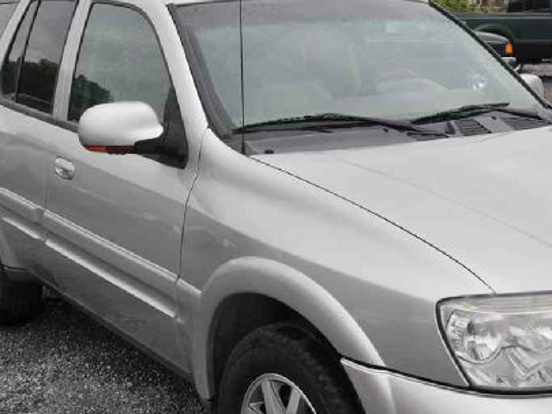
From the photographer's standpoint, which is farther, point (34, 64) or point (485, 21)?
point (485, 21)

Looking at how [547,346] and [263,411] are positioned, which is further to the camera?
[263,411]

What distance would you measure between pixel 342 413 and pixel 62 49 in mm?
2389

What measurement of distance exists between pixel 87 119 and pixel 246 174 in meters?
0.62

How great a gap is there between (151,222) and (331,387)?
108 cm

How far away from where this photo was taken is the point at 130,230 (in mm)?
3378

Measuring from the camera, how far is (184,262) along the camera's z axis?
308 centimetres

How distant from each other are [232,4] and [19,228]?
1.58 metres

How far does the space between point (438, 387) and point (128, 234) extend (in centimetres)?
156

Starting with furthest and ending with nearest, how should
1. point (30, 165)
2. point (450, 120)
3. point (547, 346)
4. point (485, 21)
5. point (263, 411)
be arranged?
point (485, 21) → point (30, 165) → point (450, 120) → point (263, 411) → point (547, 346)

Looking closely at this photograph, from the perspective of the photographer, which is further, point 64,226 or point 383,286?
point 64,226

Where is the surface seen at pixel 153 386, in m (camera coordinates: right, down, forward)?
(-0.58, 0.84, 4.23)

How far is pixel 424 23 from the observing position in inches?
159

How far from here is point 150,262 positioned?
129 inches

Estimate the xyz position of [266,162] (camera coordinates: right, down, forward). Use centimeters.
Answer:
(-3, -14, 290)

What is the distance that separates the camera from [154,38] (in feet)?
11.4

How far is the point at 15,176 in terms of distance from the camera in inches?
170

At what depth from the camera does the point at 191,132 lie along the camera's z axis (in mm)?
3125

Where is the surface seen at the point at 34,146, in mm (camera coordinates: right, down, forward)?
(-1094, -275, 4097)

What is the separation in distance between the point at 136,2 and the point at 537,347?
7.31 ft

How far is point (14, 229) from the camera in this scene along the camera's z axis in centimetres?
443

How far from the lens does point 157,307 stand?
3.31 meters

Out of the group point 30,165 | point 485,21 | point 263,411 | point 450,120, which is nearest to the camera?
point 263,411
